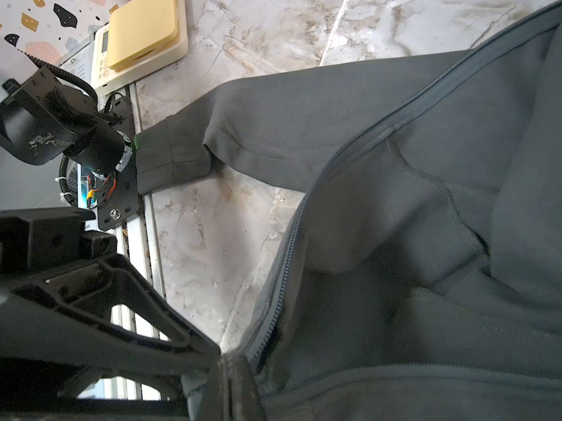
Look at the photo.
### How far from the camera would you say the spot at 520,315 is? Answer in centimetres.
around 19.3 centimetres

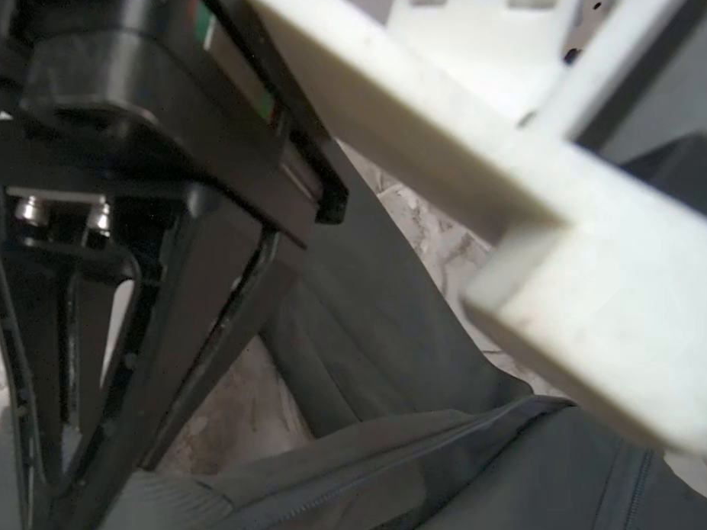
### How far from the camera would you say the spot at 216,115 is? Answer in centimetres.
around 7.6 centimetres

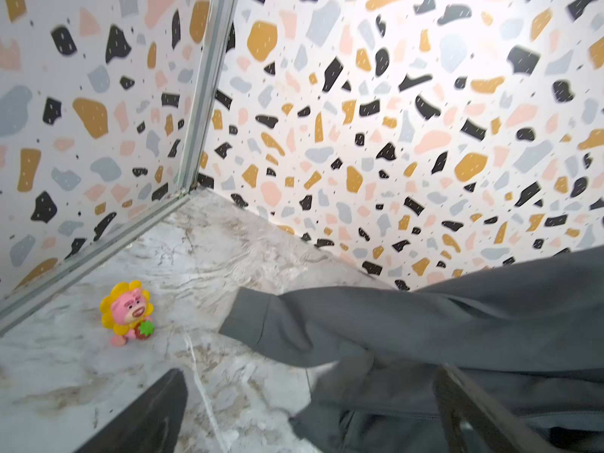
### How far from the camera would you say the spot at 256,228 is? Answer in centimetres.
around 60.5 centimetres

